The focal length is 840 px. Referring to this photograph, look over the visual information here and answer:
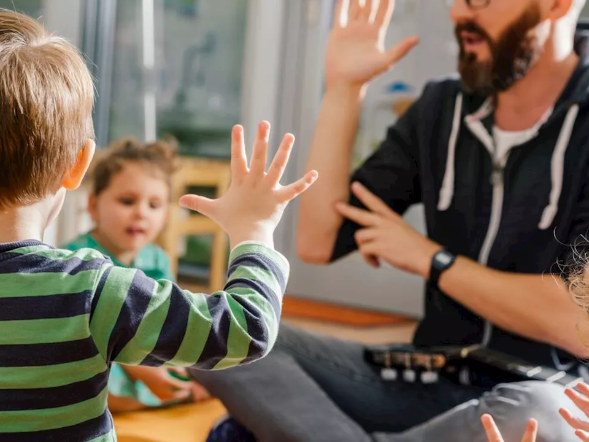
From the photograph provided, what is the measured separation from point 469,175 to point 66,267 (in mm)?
944

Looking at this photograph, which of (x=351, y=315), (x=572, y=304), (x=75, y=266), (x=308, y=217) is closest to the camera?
(x=75, y=266)

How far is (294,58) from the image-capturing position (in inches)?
133

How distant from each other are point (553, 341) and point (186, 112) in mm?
2691

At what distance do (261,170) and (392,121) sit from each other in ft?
7.57

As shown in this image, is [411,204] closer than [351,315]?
Yes

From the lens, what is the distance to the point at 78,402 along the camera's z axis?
30.0 inches

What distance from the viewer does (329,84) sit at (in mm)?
1628

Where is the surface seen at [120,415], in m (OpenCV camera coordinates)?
(-0.34, 0.37, 1.60)

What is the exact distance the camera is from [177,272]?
12.2 feet

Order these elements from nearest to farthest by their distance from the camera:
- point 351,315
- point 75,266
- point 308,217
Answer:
point 75,266 < point 308,217 < point 351,315

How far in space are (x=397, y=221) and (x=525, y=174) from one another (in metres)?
0.23

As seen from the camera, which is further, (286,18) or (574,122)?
(286,18)

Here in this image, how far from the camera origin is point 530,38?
146 cm

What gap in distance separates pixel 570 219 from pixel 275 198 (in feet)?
2.19

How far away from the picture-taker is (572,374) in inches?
52.8

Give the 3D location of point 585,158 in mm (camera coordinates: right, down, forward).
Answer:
(464, -100, 1356)

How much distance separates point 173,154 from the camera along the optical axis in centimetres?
213

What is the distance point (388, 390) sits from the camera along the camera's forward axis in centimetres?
143

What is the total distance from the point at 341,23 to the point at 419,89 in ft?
4.76

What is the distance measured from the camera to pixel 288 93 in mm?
3406

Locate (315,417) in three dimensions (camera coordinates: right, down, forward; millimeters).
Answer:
(32, 303, 1293)
